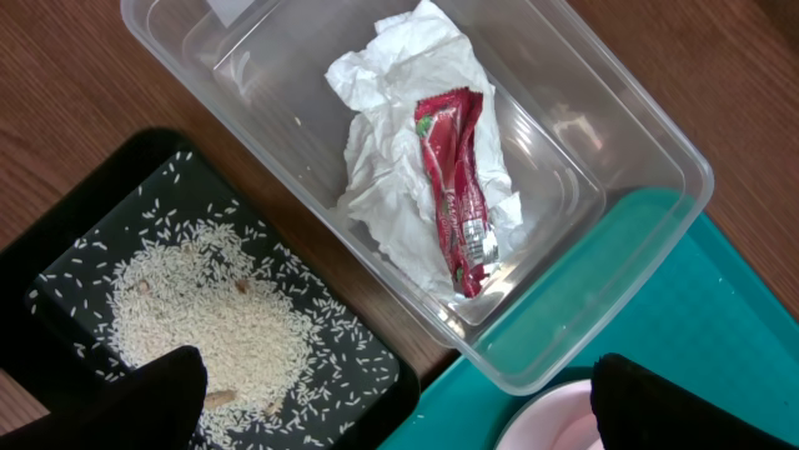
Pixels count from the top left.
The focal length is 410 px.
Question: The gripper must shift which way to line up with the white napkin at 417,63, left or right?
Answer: Right.

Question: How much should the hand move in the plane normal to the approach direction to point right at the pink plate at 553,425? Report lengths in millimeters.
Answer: 126 mm to the right, 222 mm down.

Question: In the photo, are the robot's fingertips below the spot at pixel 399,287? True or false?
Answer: True.

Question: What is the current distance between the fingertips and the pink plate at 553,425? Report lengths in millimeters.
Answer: 299 mm.

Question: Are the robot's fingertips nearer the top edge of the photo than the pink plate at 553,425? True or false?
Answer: True.

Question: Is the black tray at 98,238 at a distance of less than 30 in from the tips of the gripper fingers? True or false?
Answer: True.

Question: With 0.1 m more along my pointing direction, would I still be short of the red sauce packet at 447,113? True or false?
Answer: True.

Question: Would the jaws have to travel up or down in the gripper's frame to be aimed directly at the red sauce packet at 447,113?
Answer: Up.

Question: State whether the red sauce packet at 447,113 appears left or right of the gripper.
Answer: Right.

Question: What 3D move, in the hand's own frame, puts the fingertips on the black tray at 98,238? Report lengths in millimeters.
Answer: 225 mm to the left, 67 mm down, 193 mm forward.

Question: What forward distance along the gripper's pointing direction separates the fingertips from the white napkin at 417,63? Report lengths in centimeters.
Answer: 24.0 cm.

